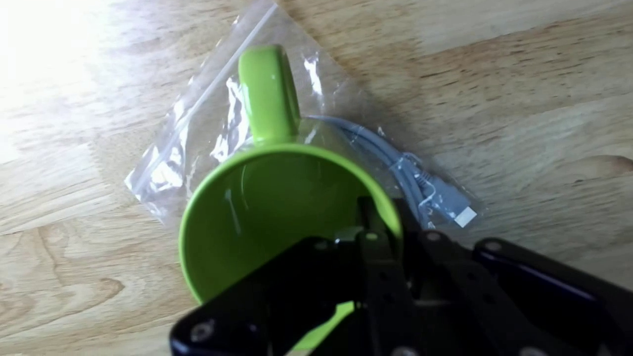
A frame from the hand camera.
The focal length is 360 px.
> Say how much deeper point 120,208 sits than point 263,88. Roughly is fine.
5 inches
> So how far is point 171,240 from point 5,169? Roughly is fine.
5 inches
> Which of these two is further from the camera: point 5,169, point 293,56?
point 5,169
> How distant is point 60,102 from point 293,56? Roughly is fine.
6 inches
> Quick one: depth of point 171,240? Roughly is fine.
11 inches
